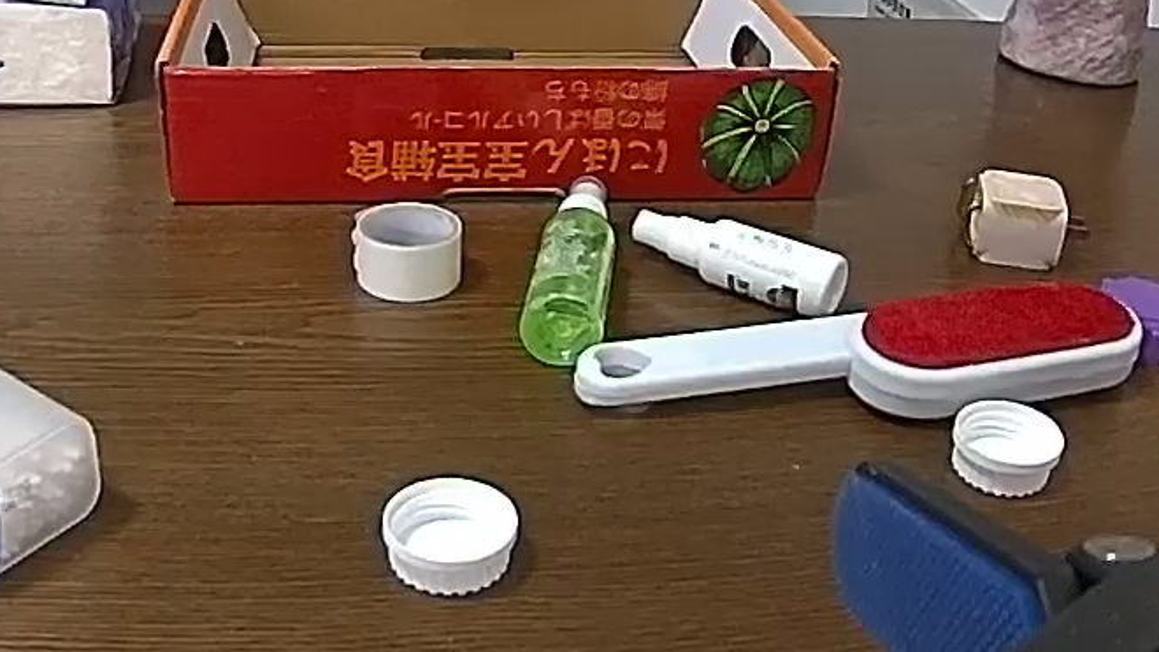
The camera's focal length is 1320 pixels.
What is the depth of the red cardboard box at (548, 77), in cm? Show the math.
True size ≈ 32.7 cm
Endpoints: (158, 77), (836, 77)
Size in the image = 836 − 158 = 678 px
Distance from the camera = focal length × true size ÷ size in the image = 1320 × 32.7 ÷ 678 = 63.7 cm
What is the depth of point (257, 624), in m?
0.371
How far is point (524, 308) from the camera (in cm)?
54.7
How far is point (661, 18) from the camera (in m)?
0.845
